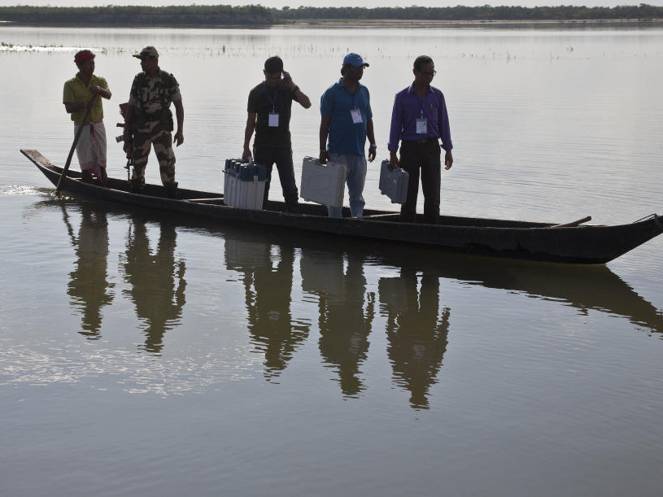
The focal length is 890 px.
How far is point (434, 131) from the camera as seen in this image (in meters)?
8.37

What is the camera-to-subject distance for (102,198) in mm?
11191

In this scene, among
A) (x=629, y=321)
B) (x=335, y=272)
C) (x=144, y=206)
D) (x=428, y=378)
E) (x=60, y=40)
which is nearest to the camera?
(x=428, y=378)

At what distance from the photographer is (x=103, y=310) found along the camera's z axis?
22.9ft

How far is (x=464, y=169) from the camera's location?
14058mm

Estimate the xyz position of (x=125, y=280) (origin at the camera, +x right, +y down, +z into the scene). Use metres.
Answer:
(-1.85, 0.28, 7.95)

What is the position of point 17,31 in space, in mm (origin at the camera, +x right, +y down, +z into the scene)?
(-27934, -19322, 78774)

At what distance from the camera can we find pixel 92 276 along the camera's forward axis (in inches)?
317

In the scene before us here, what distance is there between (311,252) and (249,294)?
1650mm

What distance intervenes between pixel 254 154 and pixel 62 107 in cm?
1508

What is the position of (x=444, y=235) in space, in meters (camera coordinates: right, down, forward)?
(1.09, -0.13, 8.56)

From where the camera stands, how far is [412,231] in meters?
8.68

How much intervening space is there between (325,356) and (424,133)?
3039 mm

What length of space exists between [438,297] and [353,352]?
64.5 inches

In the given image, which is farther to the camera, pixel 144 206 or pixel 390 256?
pixel 144 206

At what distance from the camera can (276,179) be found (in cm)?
1338

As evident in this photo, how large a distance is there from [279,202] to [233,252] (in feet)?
4.65

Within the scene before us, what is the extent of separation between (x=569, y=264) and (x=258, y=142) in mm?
3385

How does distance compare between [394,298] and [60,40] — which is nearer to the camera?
[394,298]

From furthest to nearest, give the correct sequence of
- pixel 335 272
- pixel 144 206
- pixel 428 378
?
pixel 144 206
pixel 335 272
pixel 428 378

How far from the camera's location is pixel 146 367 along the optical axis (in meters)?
5.73

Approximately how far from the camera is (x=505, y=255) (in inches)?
331

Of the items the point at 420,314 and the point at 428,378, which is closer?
the point at 428,378
